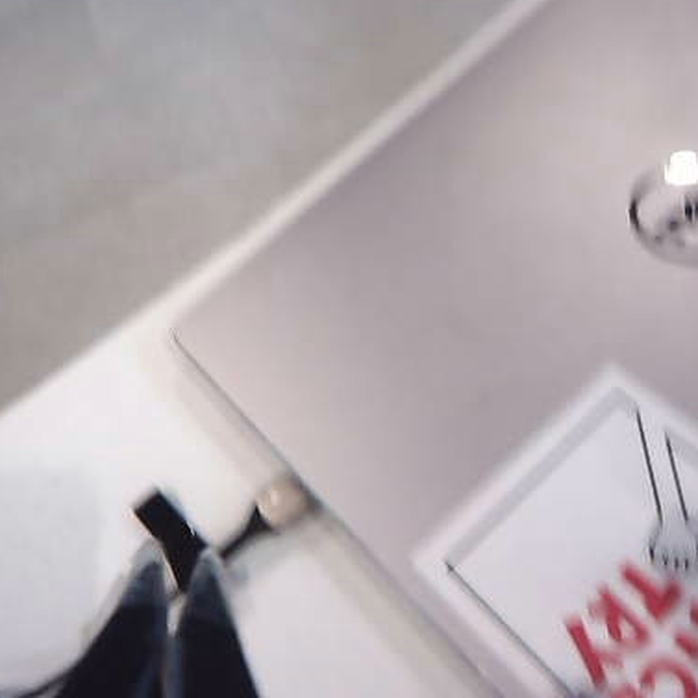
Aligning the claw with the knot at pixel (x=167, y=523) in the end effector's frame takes 0.025 metres left and 0.156 metres down.
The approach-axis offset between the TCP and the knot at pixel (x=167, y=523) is 0.157 metres.
